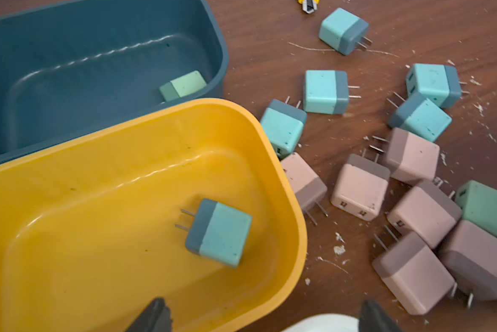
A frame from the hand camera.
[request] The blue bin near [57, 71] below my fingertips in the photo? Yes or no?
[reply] no
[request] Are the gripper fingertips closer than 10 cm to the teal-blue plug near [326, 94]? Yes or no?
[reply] no
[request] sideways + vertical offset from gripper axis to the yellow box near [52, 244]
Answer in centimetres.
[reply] left 17.9 cm and down 9.6 cm
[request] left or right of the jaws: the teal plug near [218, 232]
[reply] left
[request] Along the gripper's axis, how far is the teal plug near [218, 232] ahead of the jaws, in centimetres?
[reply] 11.0 cm
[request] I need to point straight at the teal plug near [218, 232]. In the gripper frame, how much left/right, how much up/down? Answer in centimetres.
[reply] left 3.3 cm and down 7.4 cm
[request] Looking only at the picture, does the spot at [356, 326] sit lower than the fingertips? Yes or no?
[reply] yes
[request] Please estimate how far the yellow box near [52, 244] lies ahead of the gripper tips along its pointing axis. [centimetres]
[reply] 12.0 cm
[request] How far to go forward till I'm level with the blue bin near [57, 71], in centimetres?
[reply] 27.4 cm
